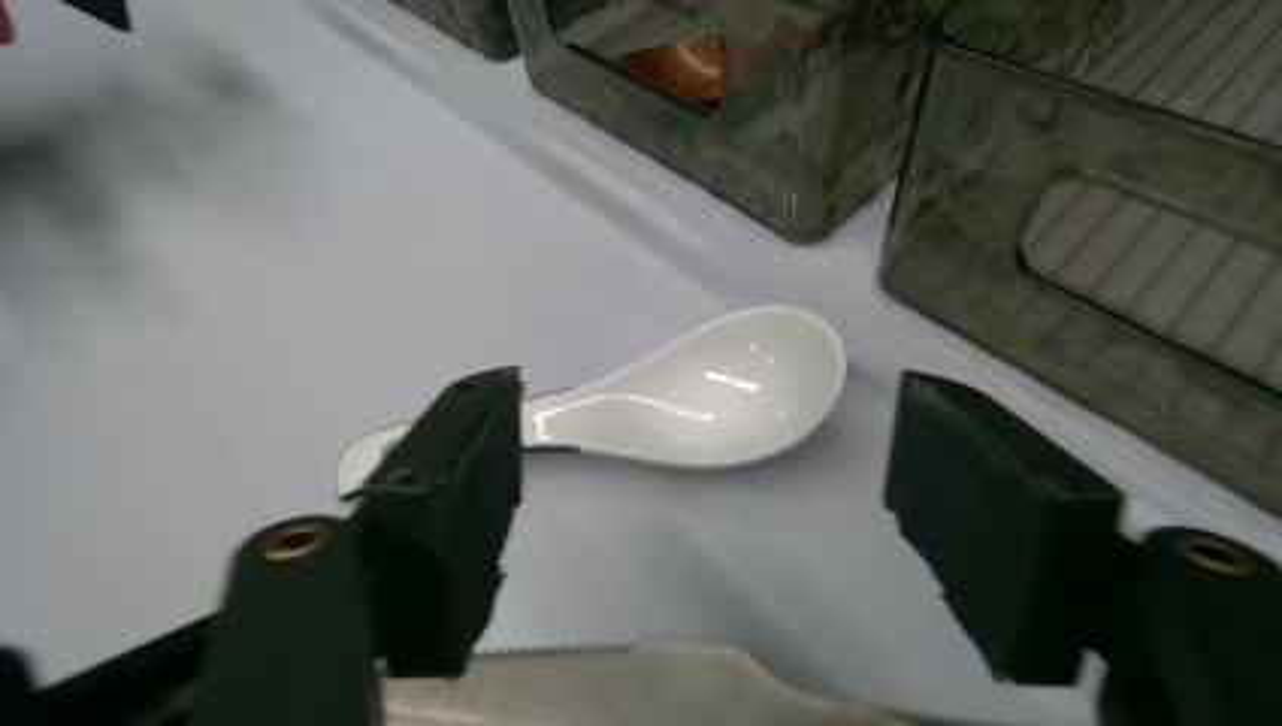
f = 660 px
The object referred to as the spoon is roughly 6.6 cm long.
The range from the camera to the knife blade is 14.0 cm.
